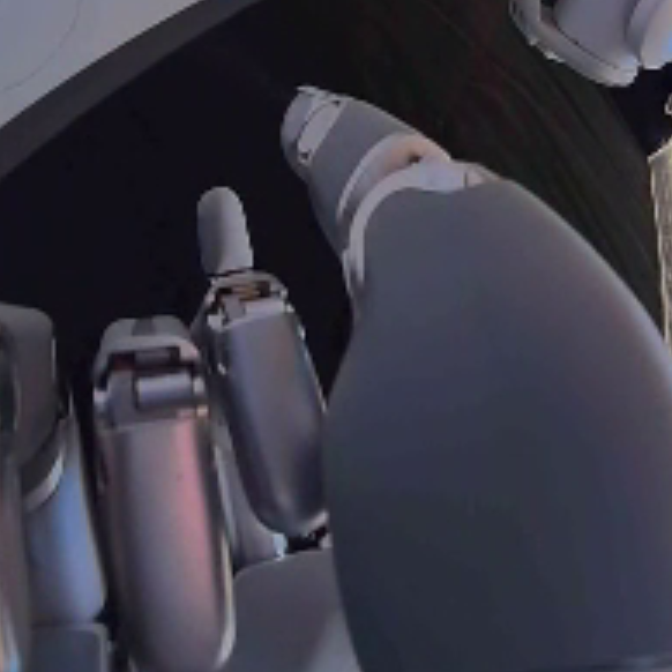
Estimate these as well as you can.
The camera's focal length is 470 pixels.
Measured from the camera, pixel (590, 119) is 2.02 meters away.
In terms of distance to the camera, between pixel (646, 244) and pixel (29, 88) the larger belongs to pixel (646, 244).
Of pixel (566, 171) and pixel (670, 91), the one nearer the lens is pixel (566, 171).
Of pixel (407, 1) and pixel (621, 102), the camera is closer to pixel (407, 1).
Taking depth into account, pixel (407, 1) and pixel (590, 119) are 1.28 meters apart.
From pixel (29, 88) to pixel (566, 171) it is 1.90 meters.
